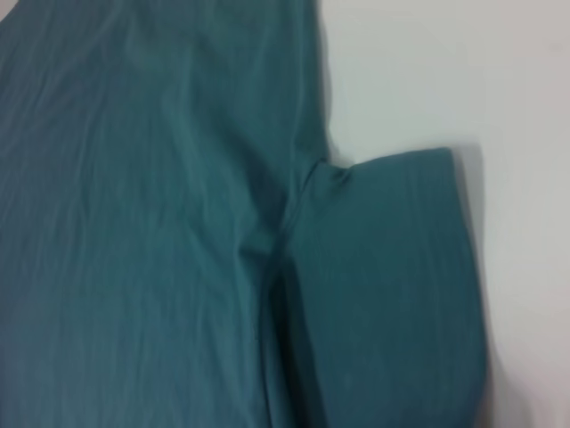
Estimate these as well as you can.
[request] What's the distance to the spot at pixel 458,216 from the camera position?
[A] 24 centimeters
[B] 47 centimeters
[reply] [A]
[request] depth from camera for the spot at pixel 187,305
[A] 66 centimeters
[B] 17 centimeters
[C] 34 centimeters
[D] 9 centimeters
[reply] [C]
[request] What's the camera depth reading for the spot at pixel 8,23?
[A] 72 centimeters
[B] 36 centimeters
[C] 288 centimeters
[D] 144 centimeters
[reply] [A]
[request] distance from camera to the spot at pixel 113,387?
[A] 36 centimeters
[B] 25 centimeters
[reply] [A]
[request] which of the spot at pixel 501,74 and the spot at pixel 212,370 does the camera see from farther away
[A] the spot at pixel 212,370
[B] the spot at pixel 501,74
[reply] [A]
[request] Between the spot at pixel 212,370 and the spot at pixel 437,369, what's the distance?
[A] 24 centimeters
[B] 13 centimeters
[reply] [B]
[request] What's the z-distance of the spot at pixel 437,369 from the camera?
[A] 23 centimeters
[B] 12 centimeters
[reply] [A]
